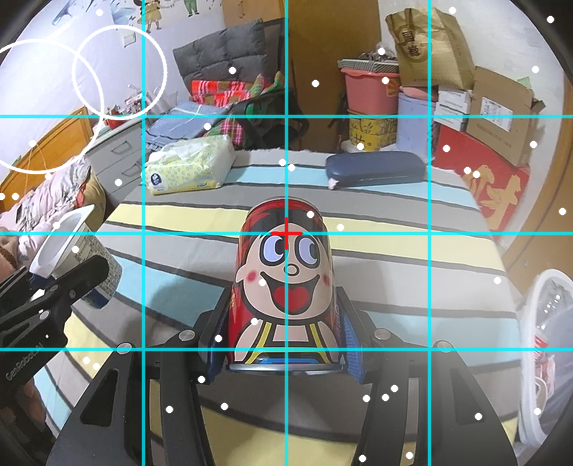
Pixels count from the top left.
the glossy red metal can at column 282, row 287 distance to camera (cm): 8.1
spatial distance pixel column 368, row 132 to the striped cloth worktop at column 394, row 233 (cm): 81.5
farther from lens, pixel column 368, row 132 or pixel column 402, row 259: pixel column 368, row 132
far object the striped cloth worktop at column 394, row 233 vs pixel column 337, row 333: striped cloth worktop at column 394, row 233
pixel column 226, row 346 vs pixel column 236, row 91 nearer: pixel column 226, row 346
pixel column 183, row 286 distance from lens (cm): 19.3
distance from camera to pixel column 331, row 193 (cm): 26.2
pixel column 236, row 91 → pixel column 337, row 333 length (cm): 81.5
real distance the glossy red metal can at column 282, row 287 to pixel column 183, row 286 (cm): 14.9
